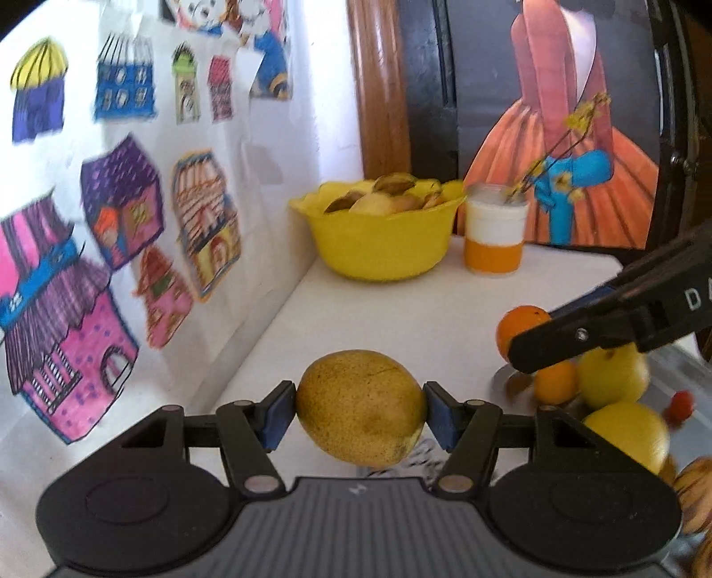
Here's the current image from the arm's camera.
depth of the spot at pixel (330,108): 17 inches
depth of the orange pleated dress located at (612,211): 25 inches
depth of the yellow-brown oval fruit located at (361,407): 5 inches
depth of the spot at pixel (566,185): 12 inches
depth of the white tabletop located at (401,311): 13 inches
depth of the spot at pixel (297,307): 14 inches
